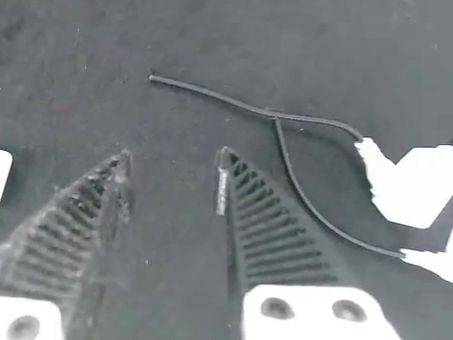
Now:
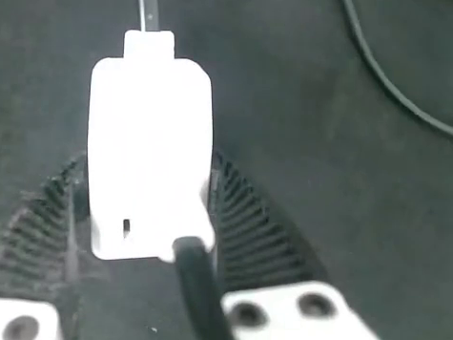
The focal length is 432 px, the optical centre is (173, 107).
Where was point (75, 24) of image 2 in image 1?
[120, 124]
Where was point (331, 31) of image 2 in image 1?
[271, 156]
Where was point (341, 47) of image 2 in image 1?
[276, 167]
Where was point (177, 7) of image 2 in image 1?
[183, 125]
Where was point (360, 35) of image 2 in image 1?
[287, 162]
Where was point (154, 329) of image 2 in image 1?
out of view
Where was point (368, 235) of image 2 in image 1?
hidden
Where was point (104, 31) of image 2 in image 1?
[136, 132]
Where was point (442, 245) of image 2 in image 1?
hidden
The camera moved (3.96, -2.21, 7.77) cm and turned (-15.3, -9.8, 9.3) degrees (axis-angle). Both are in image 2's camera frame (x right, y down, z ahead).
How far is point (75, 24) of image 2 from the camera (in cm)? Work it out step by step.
Same point in image 1: (120, 124)
Lens distortion: small
Corrected for the turn = (120, 124) rotated by (15.3, 9.8, -9.3) degrees = (188, 10)
Disparity in x = 188 - 75 = 113 px
Pixels from centre = 188 - 173 = 15 px
Depth = (focal length * move right - pixels from centre * move ahead) / disparity = (432 * 3.96 - 15 * 7.77) / 113 = (1710.72 - 116.55) / 113 = 1594.17 / 113 = 14.1 cm
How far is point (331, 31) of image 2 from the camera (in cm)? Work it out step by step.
Same point in image 1: (271, 156)
Lens distortion: small
Corrected for the turn = (271, 156) rotated by (15.3, 9.8, -9.3) degrees = (352, 16)
Disparity in x = 352 - 331 = 21 px
Pixels from centre = 352 - 173 = 179 px
Depth = (focal length * move right - pixels from centre * move ahead) / disparity = (432 * 3.96 - 179 * 7.77) / 21 = (1710.72 - 1390.83) / 21 = 319.89 / 21 = 15.2 cm
